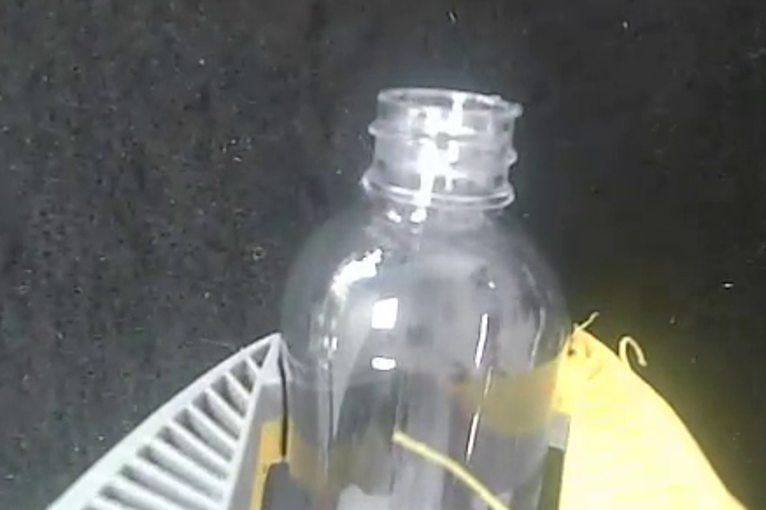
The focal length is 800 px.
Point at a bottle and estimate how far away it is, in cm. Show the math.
Position in the image: (426, 319)
Endpoints: (284, 378), (551, 398)
Size in pixels = sqrt((551 - 284)^2 + (398 - 378)^2) = 268 px
Real size: about 3.8 cm
Distance from the camera = focal length * real size / size in pixels = 800 * 3.8 / 268 = 11.3 cm
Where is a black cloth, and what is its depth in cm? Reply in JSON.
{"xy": [130, 46], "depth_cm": 17.2}
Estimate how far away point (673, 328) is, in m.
0.169
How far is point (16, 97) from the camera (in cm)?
17.4
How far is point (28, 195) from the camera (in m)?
0.175
